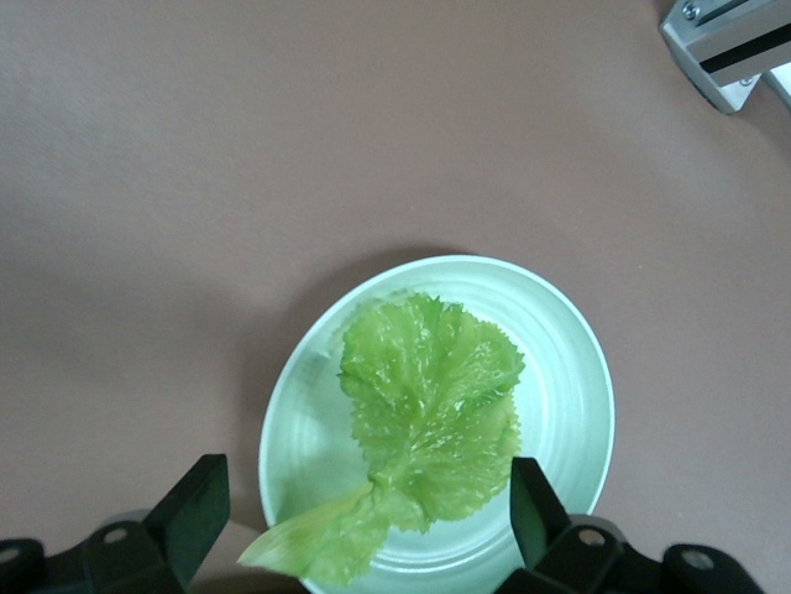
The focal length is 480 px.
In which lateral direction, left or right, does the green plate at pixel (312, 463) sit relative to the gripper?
From what I can see, left.
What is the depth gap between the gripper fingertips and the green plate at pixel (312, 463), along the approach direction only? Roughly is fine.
Something like 0.08 m.
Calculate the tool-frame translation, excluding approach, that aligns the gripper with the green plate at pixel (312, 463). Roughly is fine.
It's 0.03 m left and 0.03 m down.
